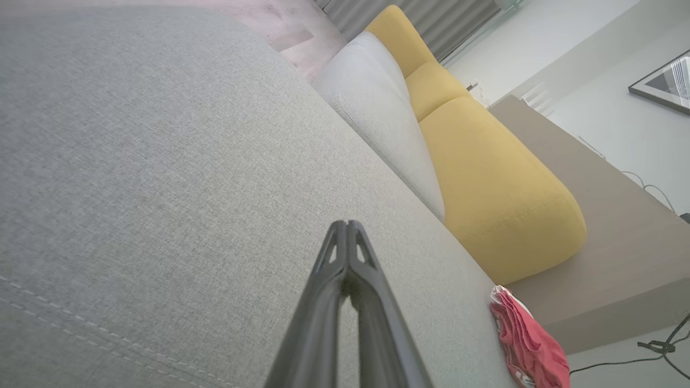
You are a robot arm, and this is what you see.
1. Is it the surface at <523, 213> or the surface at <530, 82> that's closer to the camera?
In the depth comparison of the surface at <523, 213> and the surface at <530, 82>, the closer one is the surface at <523, 213>.
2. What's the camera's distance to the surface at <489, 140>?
Along the camera's viewing axis, the surface at <489, 140> is 107.4 cm out.
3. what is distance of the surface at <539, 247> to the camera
Seen from the camera, the surface at <539, 247> lies at a depth of 78.4 cm.
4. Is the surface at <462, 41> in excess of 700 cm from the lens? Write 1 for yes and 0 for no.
0
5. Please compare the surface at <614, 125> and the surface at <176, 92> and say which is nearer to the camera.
In this photo, of the surface at <614, 125> and the surface at <176, 92>, the one closer to the camera is the surface at <176, 92>.
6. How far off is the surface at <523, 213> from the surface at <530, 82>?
The distance separating the surface at <530, 82> and the surface at <523, 213> is roughly 143.2 cm.
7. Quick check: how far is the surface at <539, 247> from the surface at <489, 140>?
The vector from the surface at <539, 247> to the surface at <489, 140> has a length of 47.1 cm.
